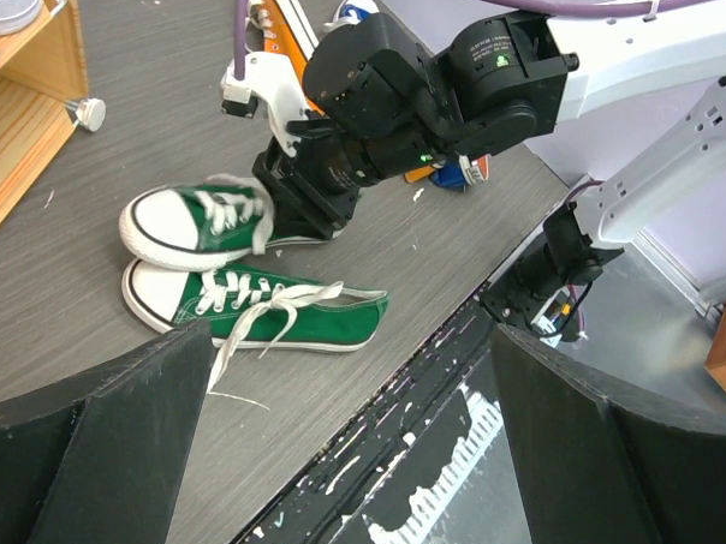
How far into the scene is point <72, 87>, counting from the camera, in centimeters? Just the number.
48.9
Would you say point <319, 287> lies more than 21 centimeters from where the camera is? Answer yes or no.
yes
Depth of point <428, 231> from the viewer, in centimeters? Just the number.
65.2
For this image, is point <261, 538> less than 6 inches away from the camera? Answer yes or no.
no
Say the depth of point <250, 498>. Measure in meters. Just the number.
0.422
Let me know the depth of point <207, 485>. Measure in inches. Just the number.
16.3
